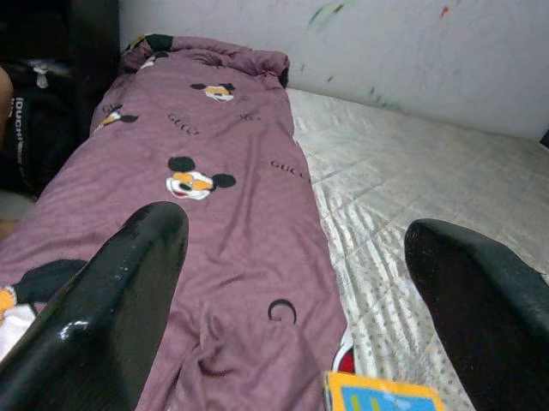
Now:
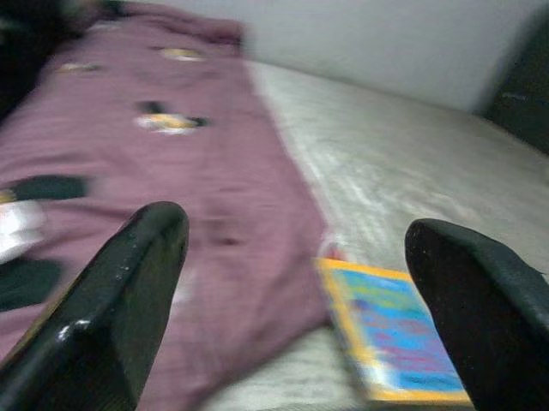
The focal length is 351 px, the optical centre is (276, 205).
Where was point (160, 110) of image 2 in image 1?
[192, 166]
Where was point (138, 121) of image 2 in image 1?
[168, 183]
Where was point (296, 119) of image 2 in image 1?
[334, 166]
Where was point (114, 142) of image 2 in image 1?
hidden
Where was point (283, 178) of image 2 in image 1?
[306, 259]
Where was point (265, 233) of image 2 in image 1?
[269, 356]
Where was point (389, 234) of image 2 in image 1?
[419, 327]
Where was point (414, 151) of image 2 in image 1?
[464, 204]
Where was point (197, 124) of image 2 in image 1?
[226, 184]
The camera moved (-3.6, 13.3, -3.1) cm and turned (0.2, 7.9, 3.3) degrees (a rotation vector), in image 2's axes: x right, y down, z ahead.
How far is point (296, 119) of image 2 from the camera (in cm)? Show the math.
Same point in image 1: (334, 166)
Lens distortion: small
Corrected for the turn = (334, 166) rotated by (-0.2, -7.9, -3.3) degrees = (283, 166)
Disparity in y = 166 - 119 = 47 px
Pixels from centre = 166 - 205 = -39 px
Depth = (focal length * move down - pixels from centre * move ahead) / disparity = (351 * 13.3 - (-39) * (-3.1)) / 47 = (4668.3 - 120.9) / 47 = 4547.4 / 47 = 96.8 cm
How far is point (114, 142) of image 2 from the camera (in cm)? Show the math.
Same point in image 1: hidden, so can't triangulate
Depth by eye ≈ 55.7 cm
